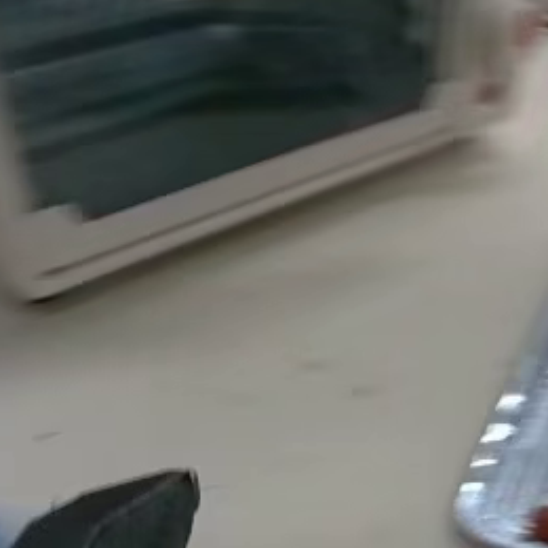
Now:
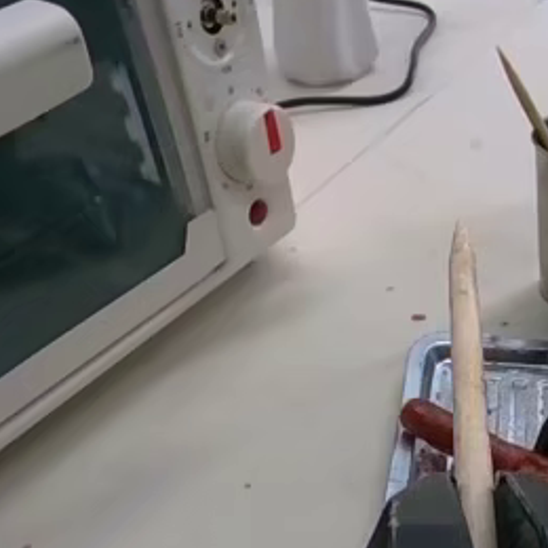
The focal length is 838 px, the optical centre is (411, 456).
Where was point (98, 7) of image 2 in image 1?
out of view
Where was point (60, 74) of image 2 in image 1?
out of view
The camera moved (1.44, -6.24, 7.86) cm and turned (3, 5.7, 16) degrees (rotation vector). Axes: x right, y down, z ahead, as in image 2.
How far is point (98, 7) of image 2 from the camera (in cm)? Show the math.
Same point in image 1: out of view, so can't triangulate
Depth by eye ≈ 30.7 cm
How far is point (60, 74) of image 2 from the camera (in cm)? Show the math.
Same point in image 1: out of view, so can't triangulate
Depth by eye ≈ 26.9 cm
